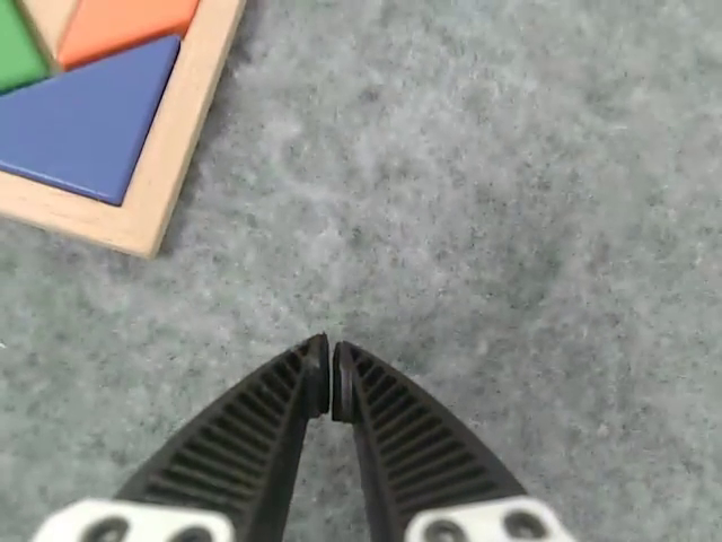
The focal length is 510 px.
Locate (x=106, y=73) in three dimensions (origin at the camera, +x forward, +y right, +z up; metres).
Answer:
(0.126, -0.061, 0.047)

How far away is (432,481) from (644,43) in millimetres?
171

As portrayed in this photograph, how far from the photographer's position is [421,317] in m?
0.15

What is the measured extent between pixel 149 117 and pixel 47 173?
0.088 ft

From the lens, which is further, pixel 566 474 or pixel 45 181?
pixel 566 474

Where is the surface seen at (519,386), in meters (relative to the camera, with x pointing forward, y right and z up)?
(0.151, 0.048, -0.036)

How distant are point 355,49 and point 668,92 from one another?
0.11 meters

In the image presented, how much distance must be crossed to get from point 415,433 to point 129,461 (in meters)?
0.07

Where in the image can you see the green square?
(14, 54)

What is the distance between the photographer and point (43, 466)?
4.70 inches

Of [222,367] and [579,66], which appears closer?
[222,367]

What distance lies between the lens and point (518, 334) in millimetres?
153

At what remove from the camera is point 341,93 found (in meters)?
0.15

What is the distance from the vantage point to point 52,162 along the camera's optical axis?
0.12m

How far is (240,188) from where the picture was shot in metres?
0.14

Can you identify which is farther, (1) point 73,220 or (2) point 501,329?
(2) point 501,329

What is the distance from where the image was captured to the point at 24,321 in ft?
0.40

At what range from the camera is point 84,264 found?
0.417ft
